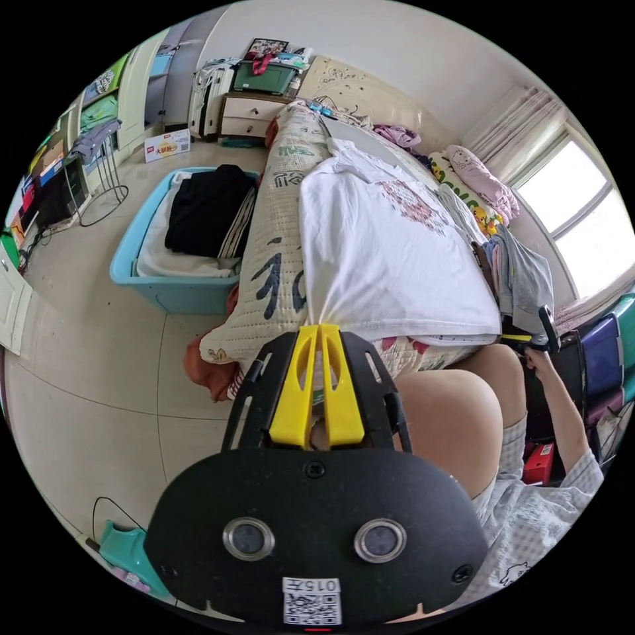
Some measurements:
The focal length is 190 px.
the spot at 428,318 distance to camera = 0.253 m.
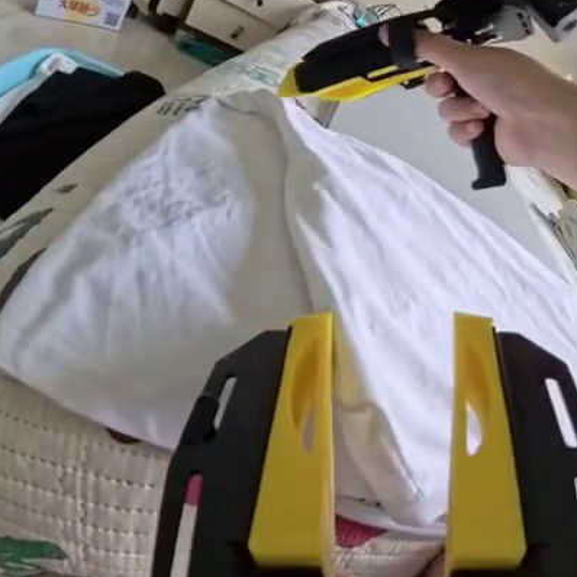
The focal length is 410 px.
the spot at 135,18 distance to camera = 1.816 m.
